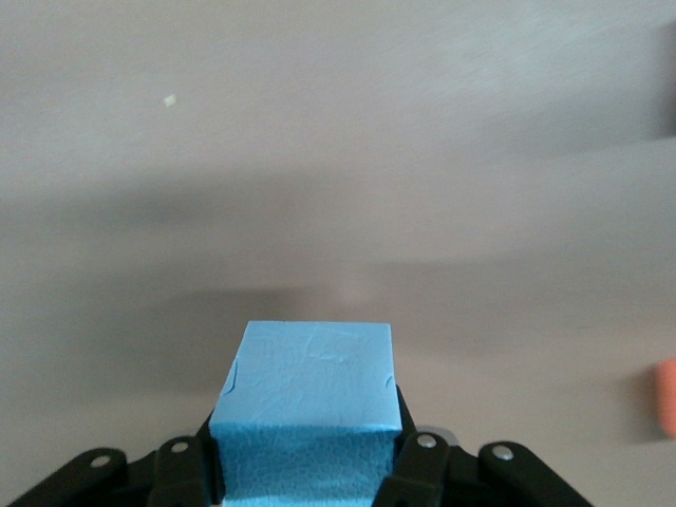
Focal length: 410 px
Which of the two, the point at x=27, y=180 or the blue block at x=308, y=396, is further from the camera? point at x=27, y=180
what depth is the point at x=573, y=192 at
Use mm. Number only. 249
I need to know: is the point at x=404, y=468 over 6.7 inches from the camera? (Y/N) N.
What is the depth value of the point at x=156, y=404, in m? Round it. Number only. 0.30
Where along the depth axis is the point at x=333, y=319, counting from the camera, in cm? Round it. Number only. 28
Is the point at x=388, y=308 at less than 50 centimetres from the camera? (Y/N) Y.
